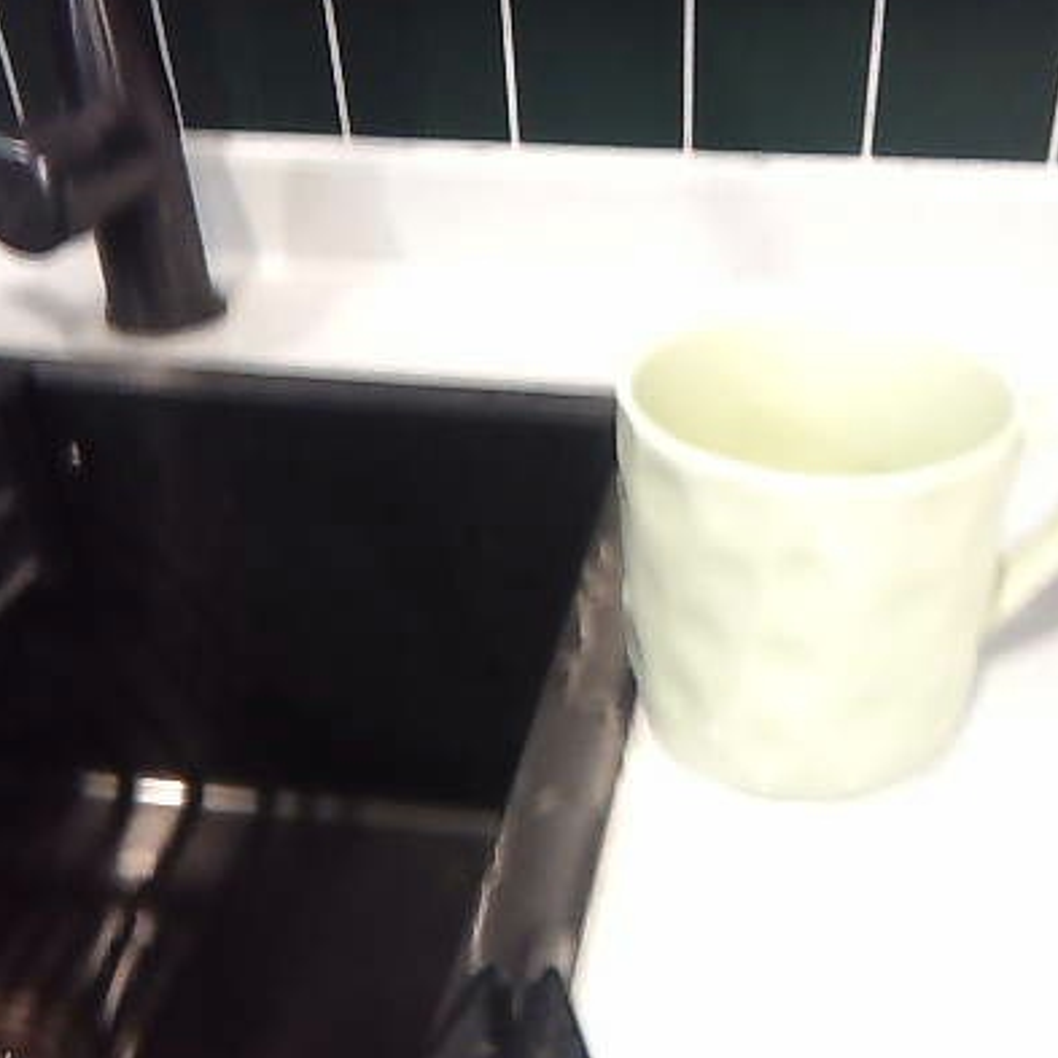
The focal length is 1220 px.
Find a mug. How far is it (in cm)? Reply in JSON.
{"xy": [744, 642], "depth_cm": 26.7}
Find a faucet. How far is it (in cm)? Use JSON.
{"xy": [98, 170], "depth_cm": 46.1}
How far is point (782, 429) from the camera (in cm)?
31.6
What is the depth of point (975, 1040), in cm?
24.1
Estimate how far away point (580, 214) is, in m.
0.547
